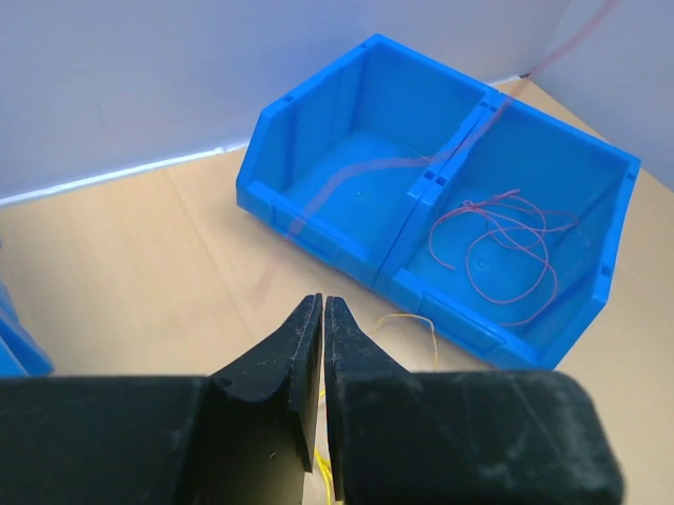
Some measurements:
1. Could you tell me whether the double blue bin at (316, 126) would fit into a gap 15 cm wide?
No
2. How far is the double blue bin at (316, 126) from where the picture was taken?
~42.5 cm
